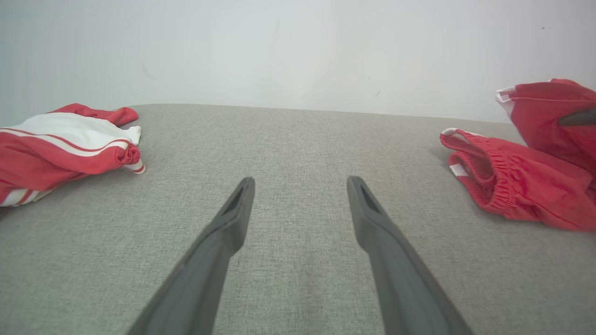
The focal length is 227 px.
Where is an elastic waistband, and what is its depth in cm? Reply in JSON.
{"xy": [485, 174], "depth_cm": 23.9}
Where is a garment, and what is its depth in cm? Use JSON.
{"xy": [522, 186], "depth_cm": 21.2}
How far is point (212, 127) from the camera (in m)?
0.35
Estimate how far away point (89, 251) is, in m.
0.17
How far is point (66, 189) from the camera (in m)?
0.22
